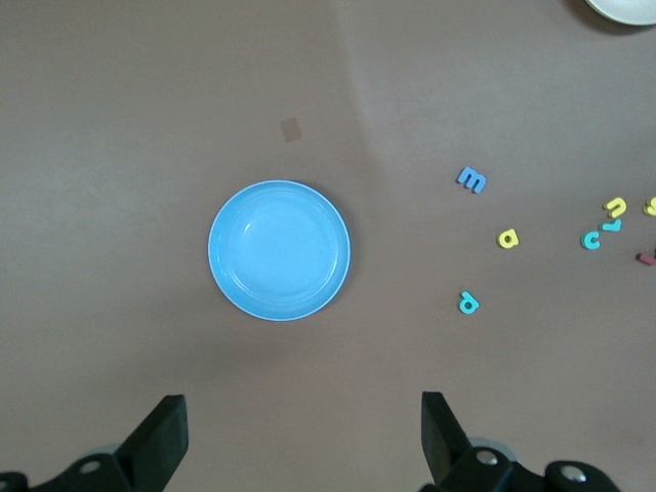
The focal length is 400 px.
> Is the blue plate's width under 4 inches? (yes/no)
No
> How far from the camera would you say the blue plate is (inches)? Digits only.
22.6
